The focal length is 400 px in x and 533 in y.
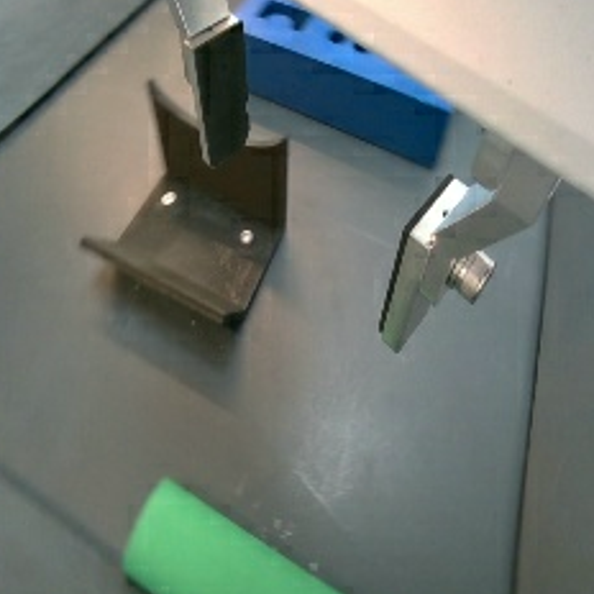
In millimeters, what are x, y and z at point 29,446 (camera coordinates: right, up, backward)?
(-177, -74, -255)

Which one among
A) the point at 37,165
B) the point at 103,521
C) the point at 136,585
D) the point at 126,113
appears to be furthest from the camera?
the point at 126,113

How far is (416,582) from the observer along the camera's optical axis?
232 millimetres

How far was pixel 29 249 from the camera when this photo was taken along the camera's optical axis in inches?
12.84

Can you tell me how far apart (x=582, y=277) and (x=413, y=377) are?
14.3 centimetres

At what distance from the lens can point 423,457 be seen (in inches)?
10.45

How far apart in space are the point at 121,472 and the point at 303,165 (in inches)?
9.96

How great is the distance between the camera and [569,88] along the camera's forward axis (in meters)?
0.063

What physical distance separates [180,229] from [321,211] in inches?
4.85

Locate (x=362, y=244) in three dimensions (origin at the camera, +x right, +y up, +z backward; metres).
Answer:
(0.056, 0.034, -0.344)

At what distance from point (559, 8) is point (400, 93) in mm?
318

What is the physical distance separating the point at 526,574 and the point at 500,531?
21mm

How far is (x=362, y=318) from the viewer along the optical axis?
1.019 feet

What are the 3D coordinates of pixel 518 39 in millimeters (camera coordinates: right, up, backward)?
(36, 31, -65)

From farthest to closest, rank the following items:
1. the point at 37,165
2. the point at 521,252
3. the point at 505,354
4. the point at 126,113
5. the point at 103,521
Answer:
the point at 126,113
the point at 37,165
the point at 521,252
the point at 505,354
the point at 103,521

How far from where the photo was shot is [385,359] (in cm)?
29.6

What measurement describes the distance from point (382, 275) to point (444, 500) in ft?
0.447

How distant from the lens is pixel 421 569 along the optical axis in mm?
236

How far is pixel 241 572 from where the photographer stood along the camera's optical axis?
20.4 centimetres

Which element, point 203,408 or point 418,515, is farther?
point 203,408

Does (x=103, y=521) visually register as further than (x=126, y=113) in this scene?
No

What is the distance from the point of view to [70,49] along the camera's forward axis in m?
0.430

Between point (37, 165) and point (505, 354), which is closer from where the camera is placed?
point (505, 354)
